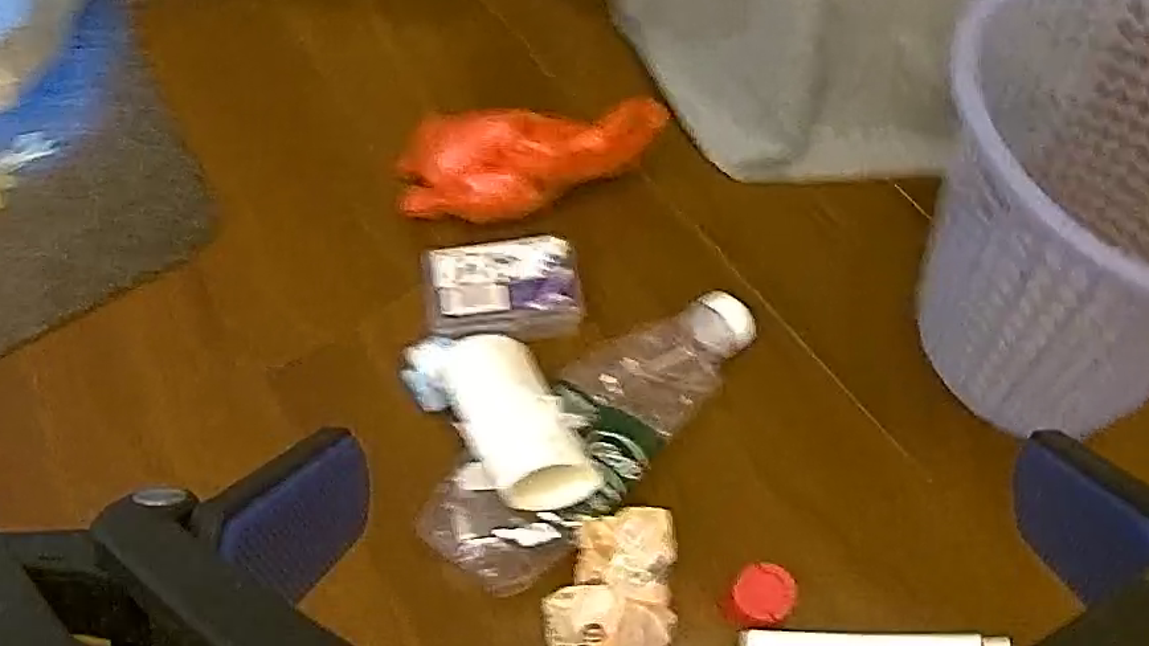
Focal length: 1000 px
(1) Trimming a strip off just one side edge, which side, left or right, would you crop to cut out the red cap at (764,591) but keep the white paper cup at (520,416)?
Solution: right
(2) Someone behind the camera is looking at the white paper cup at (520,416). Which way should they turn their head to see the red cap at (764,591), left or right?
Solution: right
